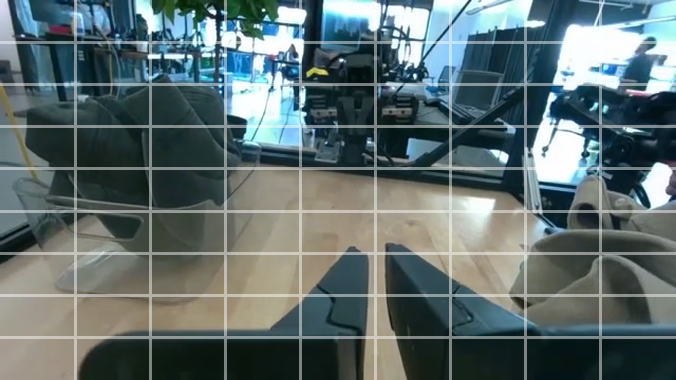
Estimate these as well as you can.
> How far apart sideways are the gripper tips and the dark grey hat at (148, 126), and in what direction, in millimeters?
left by 193
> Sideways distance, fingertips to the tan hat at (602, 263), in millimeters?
right by 115
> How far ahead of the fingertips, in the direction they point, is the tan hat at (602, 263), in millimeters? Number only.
45
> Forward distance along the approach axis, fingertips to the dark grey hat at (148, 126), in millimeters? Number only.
227
